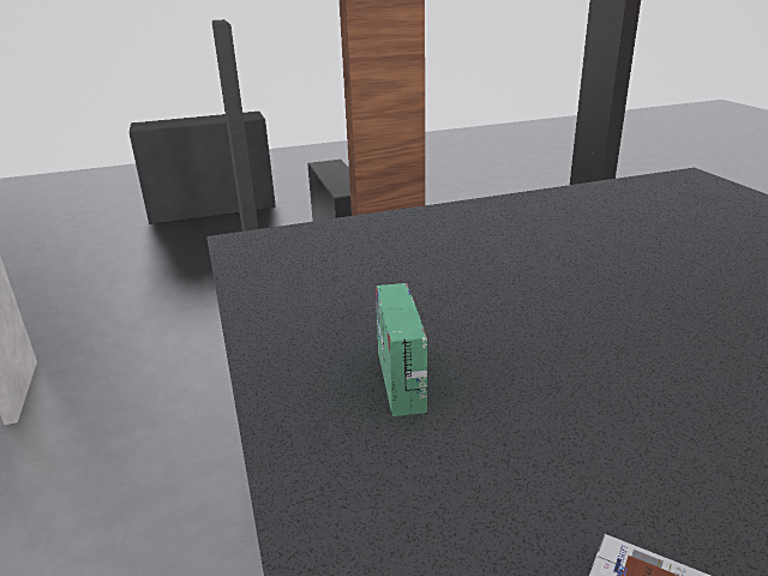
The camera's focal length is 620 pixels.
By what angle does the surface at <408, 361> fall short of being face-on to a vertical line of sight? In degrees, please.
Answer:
approx. 90 deg
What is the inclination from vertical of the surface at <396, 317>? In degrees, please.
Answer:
approx. 90 deg
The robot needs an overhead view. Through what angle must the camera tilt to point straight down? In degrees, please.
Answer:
approx. 63 deg
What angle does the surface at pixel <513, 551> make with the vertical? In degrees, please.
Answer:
approx. 90 deg
